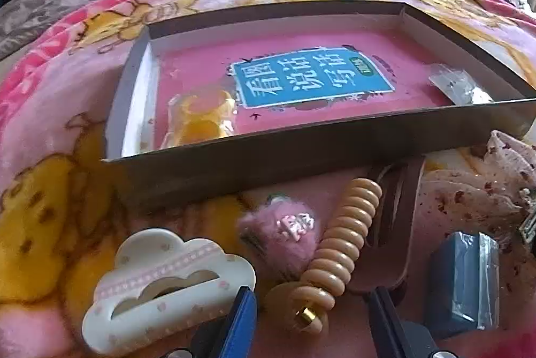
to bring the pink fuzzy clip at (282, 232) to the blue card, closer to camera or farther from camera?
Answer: farther
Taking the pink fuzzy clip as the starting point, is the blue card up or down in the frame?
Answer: up
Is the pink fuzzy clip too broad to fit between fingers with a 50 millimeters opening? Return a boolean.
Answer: false
